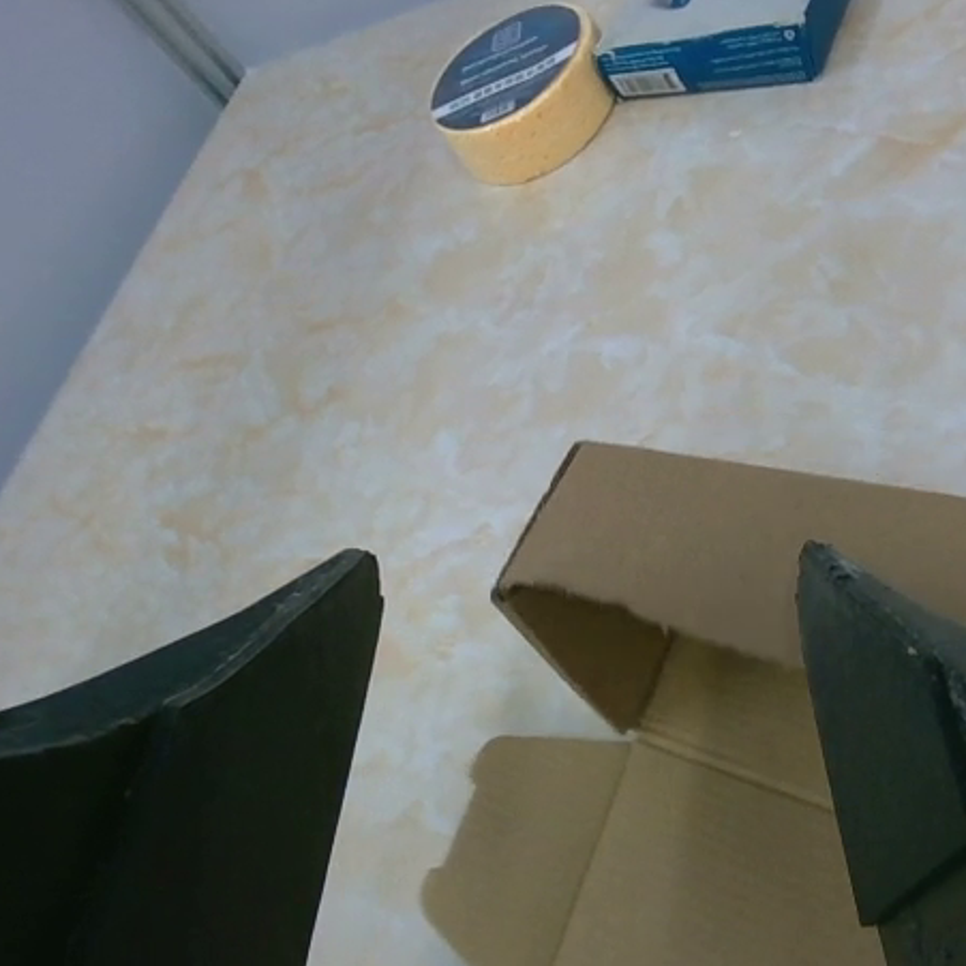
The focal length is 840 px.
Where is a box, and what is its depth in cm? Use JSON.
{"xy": [761, 20], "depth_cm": 37.9}
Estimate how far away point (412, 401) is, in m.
0.409
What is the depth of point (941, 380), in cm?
28.8
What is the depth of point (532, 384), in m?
0.377
